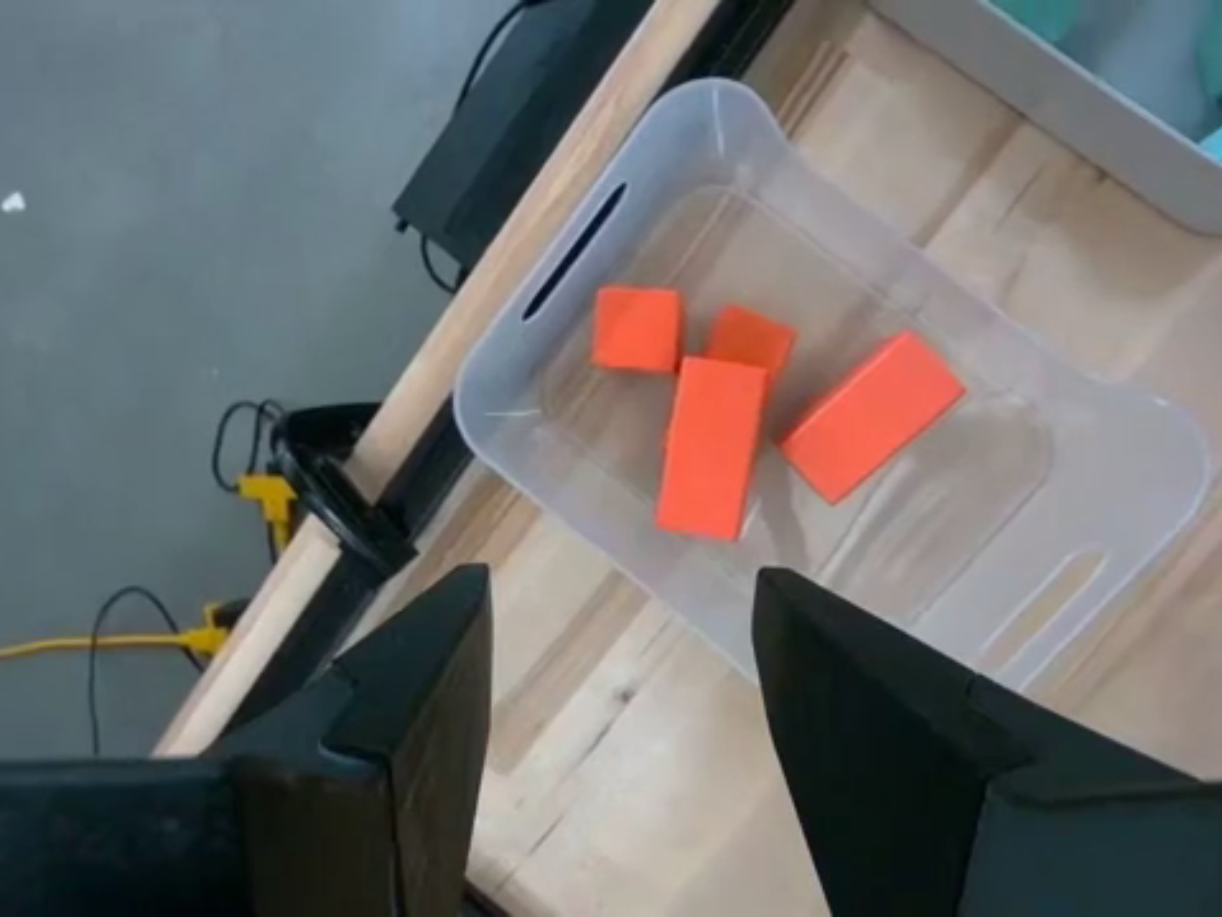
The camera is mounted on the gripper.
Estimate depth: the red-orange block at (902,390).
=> 28.4 cm
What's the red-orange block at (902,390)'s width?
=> 3.0 cm
